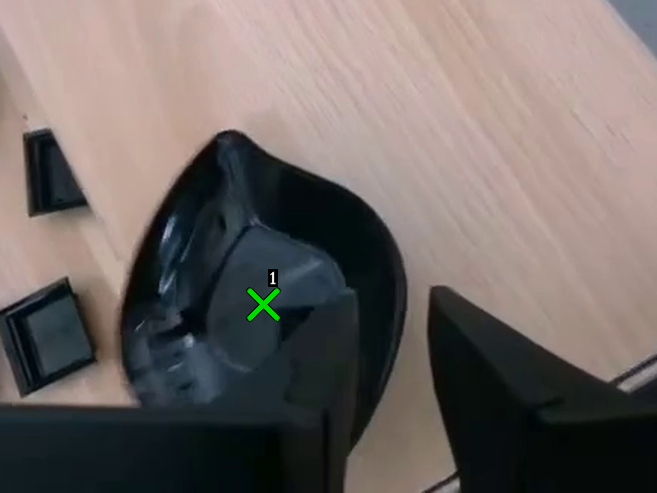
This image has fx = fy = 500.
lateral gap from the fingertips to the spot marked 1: left by 0.033 meters
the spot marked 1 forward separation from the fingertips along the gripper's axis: 0.032 meters
